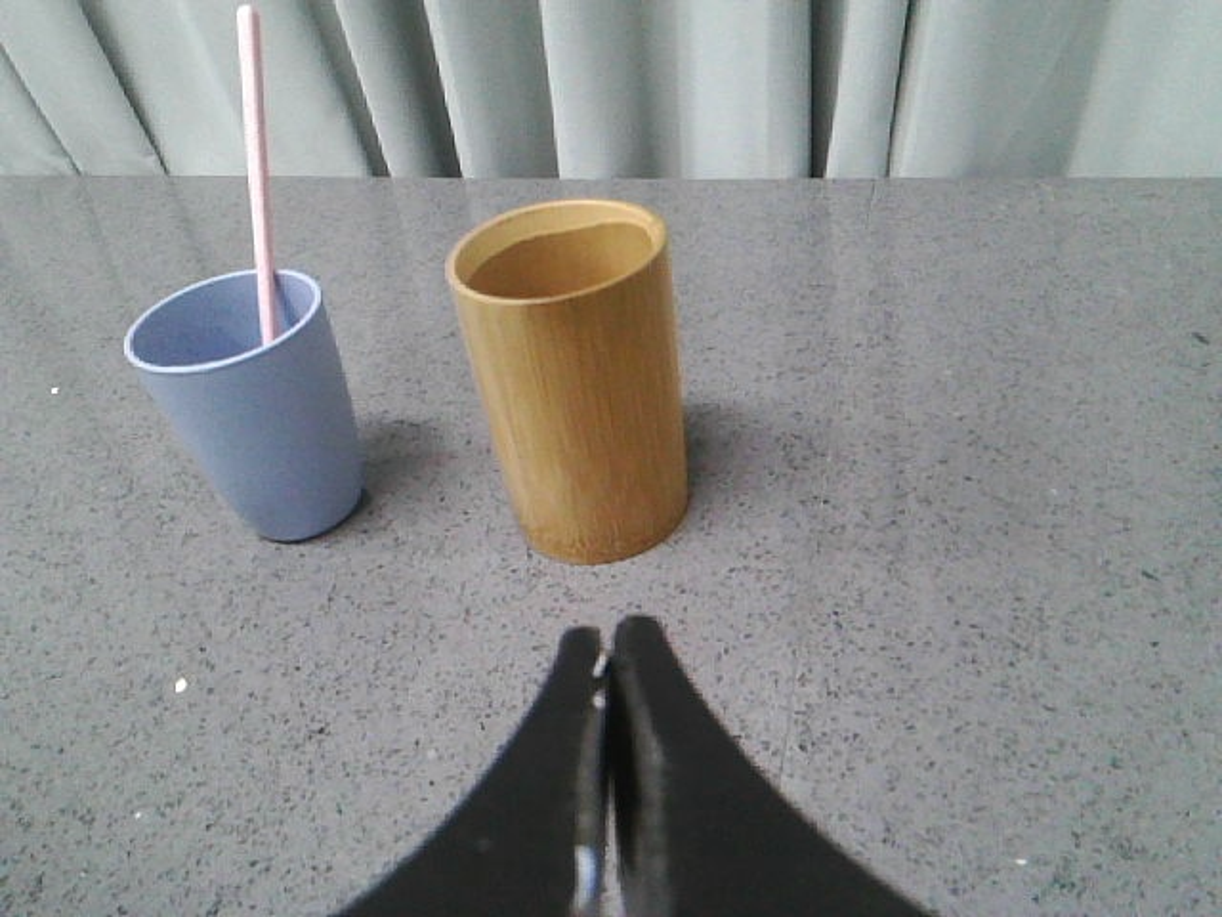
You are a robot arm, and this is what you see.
how big is the cup @ (260, 411) lengthwise
A rough figure will do. Roughly 5 inches.
